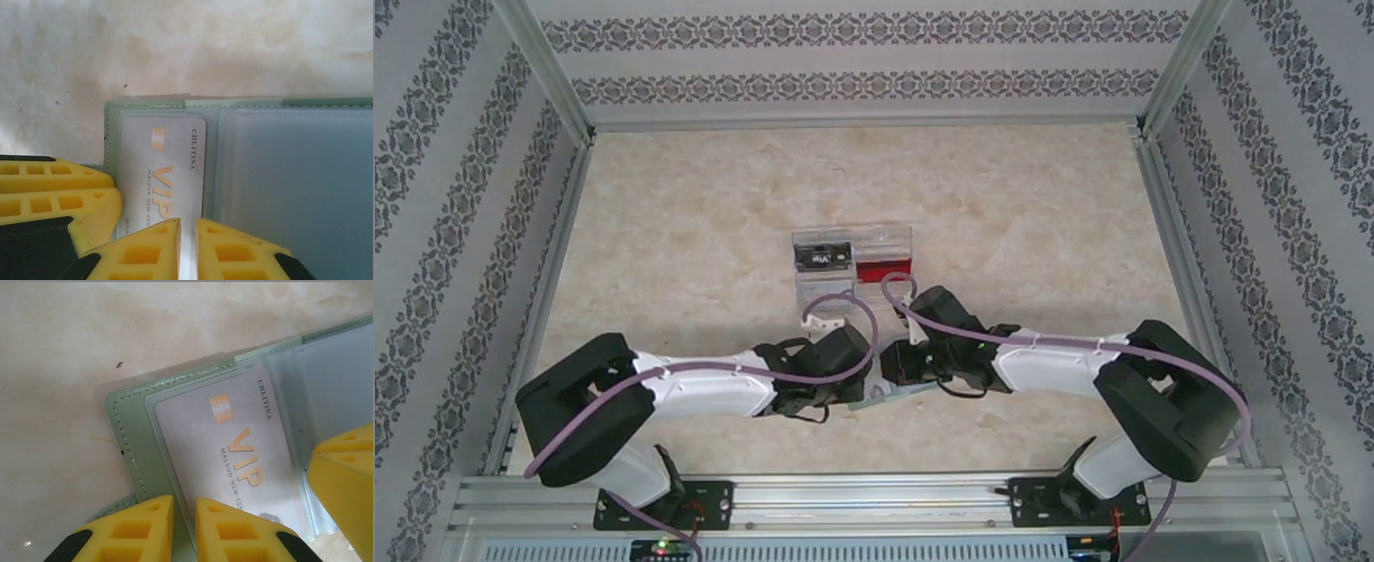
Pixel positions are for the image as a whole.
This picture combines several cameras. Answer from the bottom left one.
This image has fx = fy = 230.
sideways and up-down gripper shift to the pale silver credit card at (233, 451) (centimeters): right 2.1, then up 1.8
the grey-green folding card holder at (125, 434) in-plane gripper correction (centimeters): left 2.3, then up 2.9
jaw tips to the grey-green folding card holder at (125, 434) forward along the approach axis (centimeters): 0.9
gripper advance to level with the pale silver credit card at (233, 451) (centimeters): 1.5
